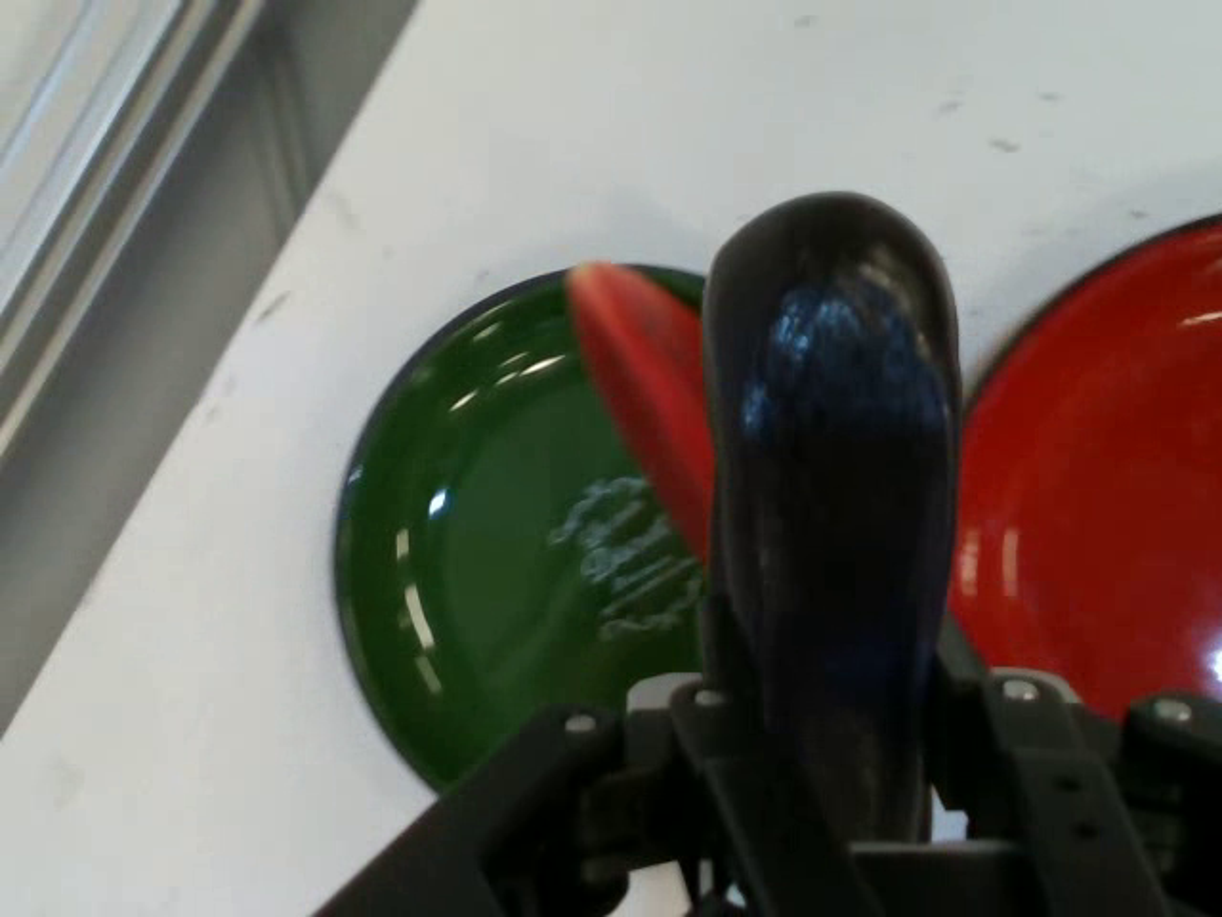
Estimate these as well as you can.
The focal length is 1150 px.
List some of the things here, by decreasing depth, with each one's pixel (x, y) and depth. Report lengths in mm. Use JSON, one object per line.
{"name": "green plate", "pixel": [503, 554], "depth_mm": 472}
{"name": "red plate", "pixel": [1089, 553], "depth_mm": 412}
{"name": "red chili pepper", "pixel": [638, 342], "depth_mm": 388}

